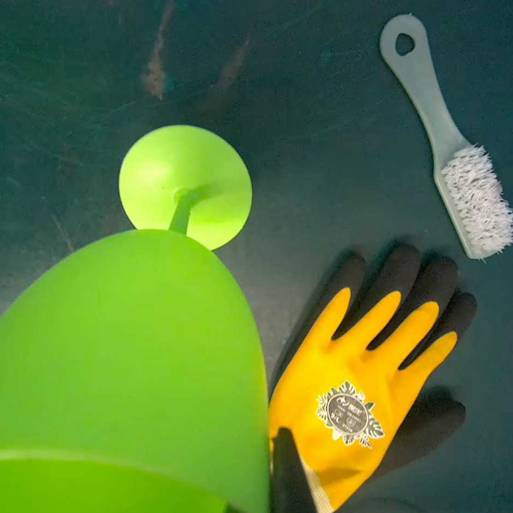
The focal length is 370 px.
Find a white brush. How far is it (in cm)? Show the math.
Location: (462, 169)
Endpoints: (395, 16), (498, 252)
Apparent size = √((498 - 395)² + (252 - 16)²) = 257 px
Physical size ≈ 16.5 cm
Depth = focal length × physical size / apparent size = 370 × 16.5 / 257 = 23.8 cm
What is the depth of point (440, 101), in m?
0.248
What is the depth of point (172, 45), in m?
0.238
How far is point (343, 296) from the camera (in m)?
0.249
